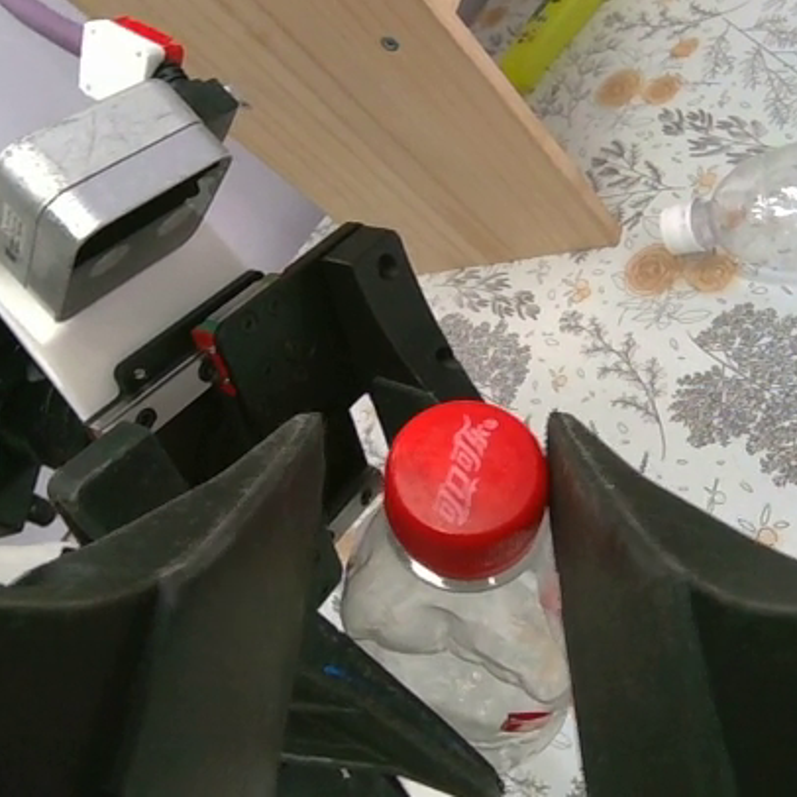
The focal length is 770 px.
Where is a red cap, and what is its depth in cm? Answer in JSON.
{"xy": [468, 474], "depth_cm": 13.4}
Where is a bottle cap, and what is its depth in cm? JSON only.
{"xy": [678, 218], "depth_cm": 45.2}
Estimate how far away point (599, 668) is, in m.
0.10
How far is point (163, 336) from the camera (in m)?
0.19
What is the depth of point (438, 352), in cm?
22.4
